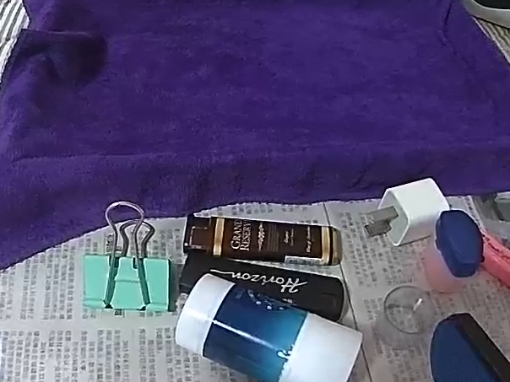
Query: If I poke the left side of the green binder clip, as seen in the image, does it move closer to the white plug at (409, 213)?
Result: Yes.
Query: Which should a helper touch first if told to work through the objects from left to right in this photo, the white plug or the green binder clip?
Result: The green binder clip.
